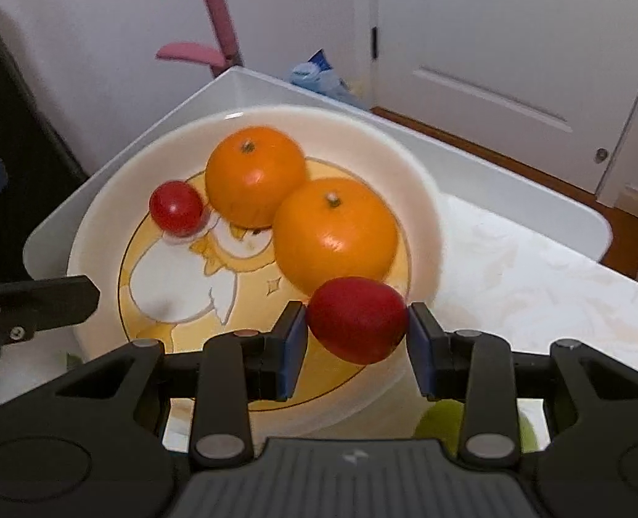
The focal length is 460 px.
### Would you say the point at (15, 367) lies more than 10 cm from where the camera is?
yes

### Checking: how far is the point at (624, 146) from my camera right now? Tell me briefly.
The point at (624, 146) sits about 99.0 cm away.

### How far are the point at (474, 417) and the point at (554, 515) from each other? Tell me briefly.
approx 2.4 cm

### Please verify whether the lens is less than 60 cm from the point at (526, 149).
no

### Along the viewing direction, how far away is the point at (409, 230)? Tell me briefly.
Depth: 24.4 cm.

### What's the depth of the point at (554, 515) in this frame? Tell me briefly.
4.4 cm or so.

